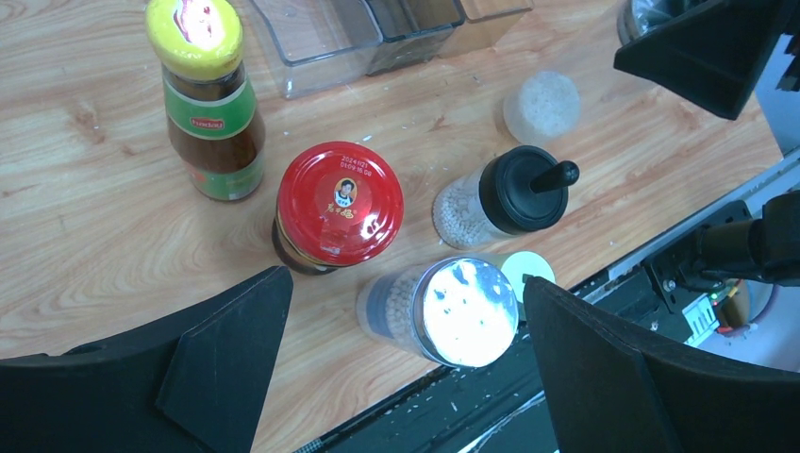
Of the silver-capped jar near (437, 309) and the pale-yellow-capped jar near (195, 33), the one the claw is nearest to is the silver-capped jar.
The red-capped jar near (340, 192) appears at a camera distance of 21.0cm.
Compared with the jaws, the red-capped jar near (340, 192) is off to the left.
